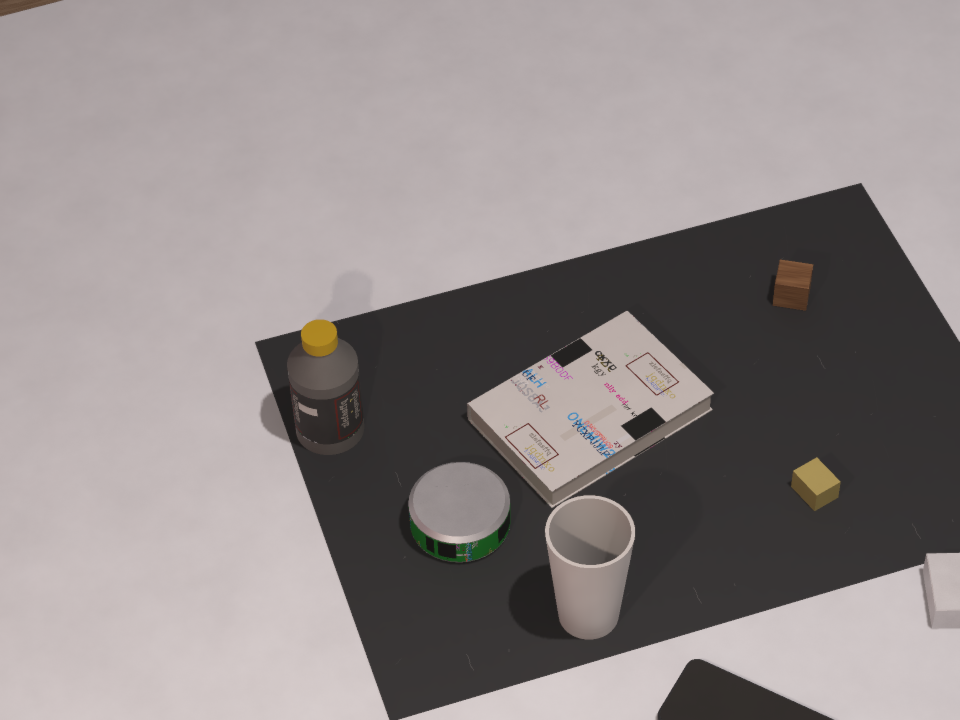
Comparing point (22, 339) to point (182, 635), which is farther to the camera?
point (22, 339)

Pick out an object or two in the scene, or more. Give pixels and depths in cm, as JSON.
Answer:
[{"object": "block", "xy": [815, 484], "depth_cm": 196.6}, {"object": "bottle", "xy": [325, 390], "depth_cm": 196.1}]

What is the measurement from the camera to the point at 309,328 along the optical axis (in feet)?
6.409

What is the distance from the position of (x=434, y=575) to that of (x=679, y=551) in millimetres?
206

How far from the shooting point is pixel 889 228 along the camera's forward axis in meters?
2.186

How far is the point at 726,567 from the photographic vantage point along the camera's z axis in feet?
6.364

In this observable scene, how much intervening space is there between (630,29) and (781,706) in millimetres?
813

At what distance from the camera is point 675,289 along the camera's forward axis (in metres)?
2.142

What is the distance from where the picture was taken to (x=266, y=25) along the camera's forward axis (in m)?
2.393

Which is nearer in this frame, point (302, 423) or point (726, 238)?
point (302, 423)

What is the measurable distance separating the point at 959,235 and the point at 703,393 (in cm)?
32.6

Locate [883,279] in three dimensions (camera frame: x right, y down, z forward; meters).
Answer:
(0.370, -0.074, 2.144)

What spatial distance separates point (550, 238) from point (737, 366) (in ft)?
0.753

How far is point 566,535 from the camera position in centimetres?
186.8

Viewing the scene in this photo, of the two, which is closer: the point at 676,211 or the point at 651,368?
the point at 651,368

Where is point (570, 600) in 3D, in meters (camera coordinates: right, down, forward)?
(0.072, 0.191, 1.853)

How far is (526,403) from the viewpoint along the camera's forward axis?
2029 millimetres

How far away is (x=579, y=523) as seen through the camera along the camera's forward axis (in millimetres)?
1866
